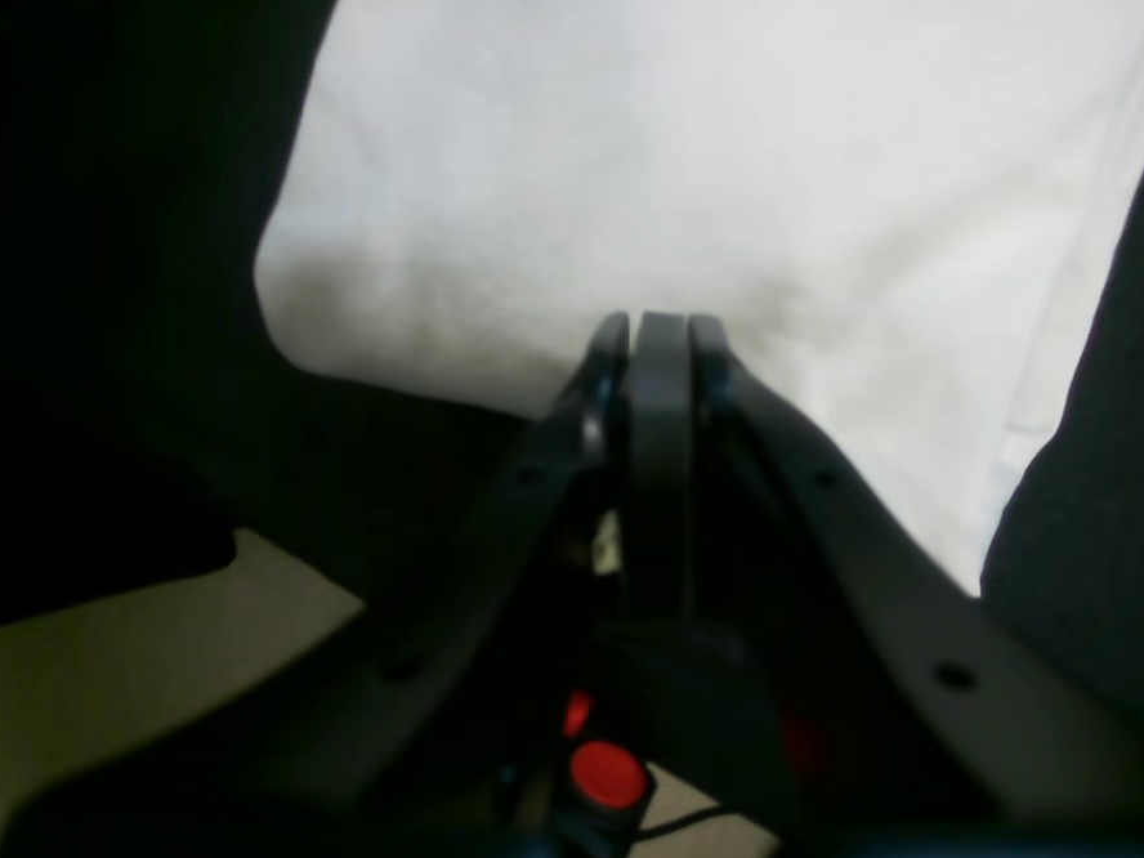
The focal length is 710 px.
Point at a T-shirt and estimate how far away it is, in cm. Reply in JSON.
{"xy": [750, 151], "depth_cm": 18.0}
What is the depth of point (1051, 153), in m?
0.165
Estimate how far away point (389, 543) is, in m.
0.240
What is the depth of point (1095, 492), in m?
0.172
